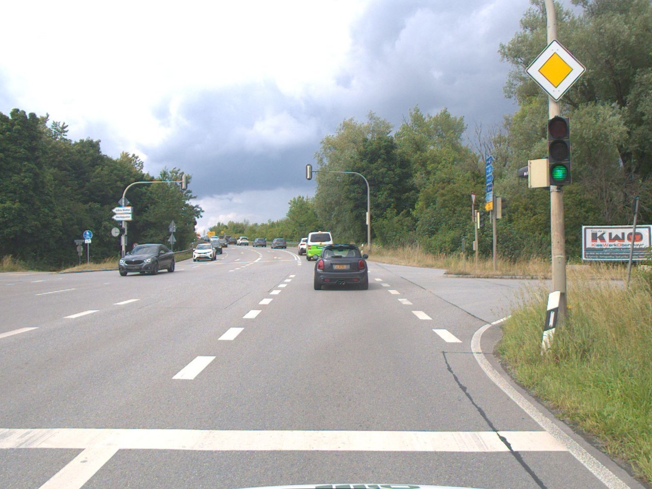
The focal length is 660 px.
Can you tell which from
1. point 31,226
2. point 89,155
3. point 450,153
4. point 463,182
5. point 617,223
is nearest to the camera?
point 617,223

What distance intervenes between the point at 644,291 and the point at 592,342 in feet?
16.2

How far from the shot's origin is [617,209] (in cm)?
4132

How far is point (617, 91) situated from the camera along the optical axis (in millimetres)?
41583

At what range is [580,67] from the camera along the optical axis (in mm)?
8864

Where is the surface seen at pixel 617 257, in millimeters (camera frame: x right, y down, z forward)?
(15295, 662, 34427)

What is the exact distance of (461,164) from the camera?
229 ft

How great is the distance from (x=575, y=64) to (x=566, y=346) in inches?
145

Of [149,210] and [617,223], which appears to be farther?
[149,210]

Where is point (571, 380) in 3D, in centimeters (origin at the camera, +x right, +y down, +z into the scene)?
(257, 136, 686)

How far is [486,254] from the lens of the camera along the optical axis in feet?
125

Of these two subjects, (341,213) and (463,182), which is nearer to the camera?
(463,182)

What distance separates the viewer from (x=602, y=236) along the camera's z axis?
34.8 meters

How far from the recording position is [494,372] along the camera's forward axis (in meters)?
7.84

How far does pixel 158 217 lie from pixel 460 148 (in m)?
35.1

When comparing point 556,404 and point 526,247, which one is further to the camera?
point 526,247

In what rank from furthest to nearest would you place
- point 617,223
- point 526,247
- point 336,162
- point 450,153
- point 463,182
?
1. point 336,162
2. point 450,153
3. point 463,182
4. point 617,223
5. point 526,247

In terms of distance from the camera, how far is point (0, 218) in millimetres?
45268

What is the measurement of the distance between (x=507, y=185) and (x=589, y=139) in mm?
5458

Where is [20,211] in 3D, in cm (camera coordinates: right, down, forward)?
(-2129, -219, 4607)

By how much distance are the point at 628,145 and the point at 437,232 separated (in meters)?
12.9

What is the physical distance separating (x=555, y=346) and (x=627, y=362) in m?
0.94

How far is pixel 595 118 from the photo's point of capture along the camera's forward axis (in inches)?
1552
